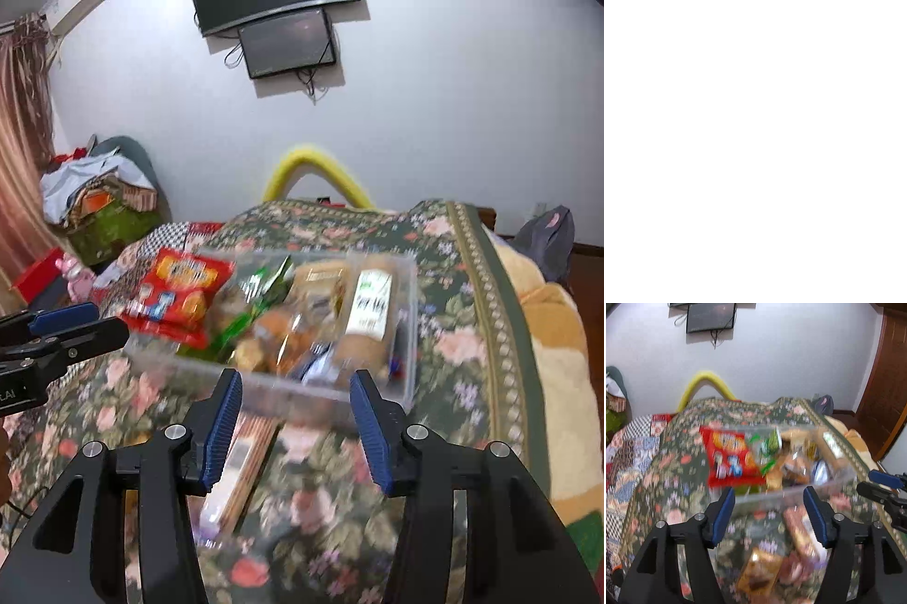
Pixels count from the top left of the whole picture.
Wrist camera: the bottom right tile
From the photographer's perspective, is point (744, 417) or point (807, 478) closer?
point (807, 478)

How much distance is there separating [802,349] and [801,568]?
5.214ft

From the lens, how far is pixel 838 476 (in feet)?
0.705

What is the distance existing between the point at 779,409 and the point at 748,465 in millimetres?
411

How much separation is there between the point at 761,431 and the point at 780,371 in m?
1.248

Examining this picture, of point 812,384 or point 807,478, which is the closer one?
point 807,478

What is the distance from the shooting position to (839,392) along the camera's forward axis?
1.573 meters

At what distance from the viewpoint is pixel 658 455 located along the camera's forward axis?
1.170 feet

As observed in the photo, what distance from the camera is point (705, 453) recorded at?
0.319 meters

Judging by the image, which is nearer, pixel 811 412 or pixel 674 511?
pixel 674 511

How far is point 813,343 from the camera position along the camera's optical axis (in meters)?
1.053

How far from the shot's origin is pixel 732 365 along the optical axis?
1.106m

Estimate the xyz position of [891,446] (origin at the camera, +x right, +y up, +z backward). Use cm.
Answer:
(119.5, 6.2, -83.1)

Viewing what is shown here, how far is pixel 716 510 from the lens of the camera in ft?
0.281

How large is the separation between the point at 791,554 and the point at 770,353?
1.432 metres

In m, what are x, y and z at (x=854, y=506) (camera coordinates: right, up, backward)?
(0.207, -0.115, -0.236)

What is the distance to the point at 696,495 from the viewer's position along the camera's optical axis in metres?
0.249
